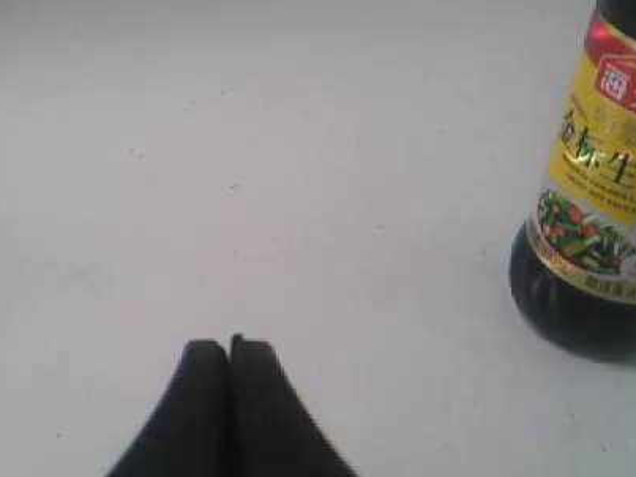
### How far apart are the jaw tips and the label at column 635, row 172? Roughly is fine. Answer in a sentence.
Measured from the fingertips, the label at column 635, row 172 is 188 mm away.

